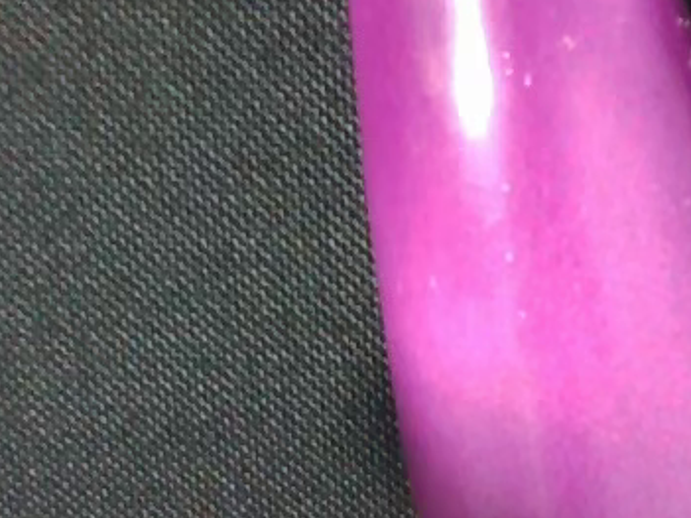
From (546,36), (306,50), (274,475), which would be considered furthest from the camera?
(274,475)

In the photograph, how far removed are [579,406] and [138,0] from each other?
0.092 meters

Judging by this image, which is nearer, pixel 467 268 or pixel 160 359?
pixel 467 268

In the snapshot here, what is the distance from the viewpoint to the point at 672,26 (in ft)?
0.486

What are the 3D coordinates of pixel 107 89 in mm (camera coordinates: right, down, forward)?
(-38, -27, 191)

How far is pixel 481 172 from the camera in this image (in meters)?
0.145

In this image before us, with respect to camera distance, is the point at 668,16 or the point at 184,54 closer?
the point at 668,16

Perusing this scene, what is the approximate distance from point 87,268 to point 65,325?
0.036 ft

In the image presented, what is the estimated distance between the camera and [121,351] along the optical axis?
0.668 ft

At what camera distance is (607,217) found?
0.479 ft

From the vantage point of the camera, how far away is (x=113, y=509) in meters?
0.212

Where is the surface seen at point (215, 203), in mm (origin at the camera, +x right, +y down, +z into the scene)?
(-21, -9, 196)

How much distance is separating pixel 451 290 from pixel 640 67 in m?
0.036

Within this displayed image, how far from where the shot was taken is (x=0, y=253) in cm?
19.9

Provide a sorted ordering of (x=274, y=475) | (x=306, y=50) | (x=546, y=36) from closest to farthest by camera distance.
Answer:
(x=546, y=36) < (x=306, y=50) < (x=274, y=475)

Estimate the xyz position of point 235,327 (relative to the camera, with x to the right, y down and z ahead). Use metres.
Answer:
(-0.019, 0.012, 0.201)

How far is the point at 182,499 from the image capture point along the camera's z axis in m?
0.211

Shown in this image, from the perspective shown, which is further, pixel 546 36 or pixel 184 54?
pixel 184 54

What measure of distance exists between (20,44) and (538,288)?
9.4 cm

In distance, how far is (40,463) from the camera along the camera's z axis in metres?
0.210

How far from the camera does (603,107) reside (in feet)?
0.472

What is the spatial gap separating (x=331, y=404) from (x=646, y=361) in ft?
0.222

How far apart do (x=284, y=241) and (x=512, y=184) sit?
2.39 inches
